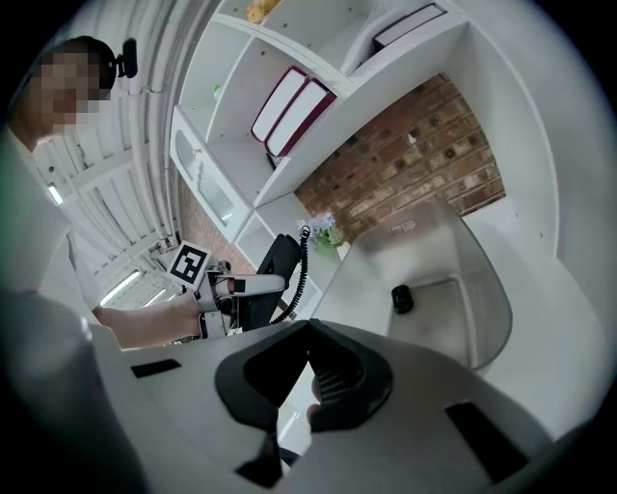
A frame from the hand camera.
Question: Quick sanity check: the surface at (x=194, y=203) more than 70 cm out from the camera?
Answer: Yes.

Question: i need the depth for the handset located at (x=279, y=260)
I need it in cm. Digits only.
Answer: 24.3

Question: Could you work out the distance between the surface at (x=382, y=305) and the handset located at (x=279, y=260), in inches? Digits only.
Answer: 13.3

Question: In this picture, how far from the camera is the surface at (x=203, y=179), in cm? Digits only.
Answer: 51.0

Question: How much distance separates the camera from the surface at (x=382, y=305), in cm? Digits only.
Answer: 39.0

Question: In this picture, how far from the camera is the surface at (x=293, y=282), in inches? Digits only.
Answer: 30.4

